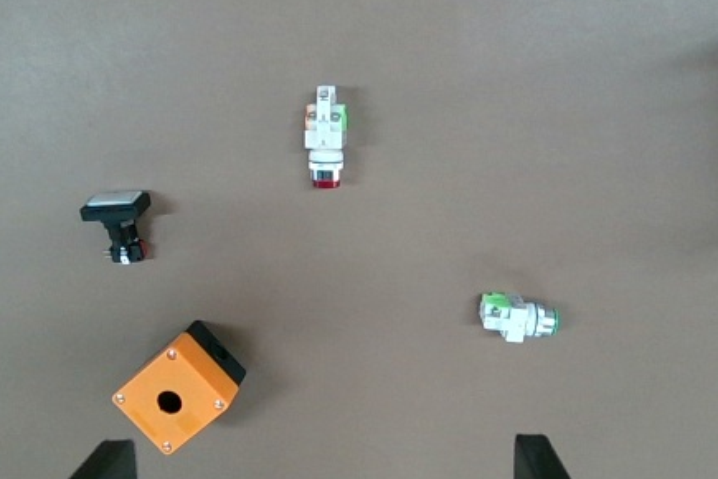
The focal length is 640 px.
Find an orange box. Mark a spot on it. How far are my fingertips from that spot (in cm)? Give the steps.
Where the fingertips would meet: at (329, 452), depth ~ 16.4 cm
Orange box: at (187, 385), depth ~ 53.8 cm
Forward = object depth - fingertip depth = 53.8 - 16.4 = 37.4 cm
Right of the fingertips ~ -14.4 cm
Down from the fingertips ~ 8.6 cm
Total distance = sqrt(forward**2 + right**2 + down**2) = sqrt(37.4**2 + (-14.4)**2 + 8.6**2) = 41.0 cm
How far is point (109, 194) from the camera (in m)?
0.568
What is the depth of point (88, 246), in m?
0.583
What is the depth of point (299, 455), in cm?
61.4
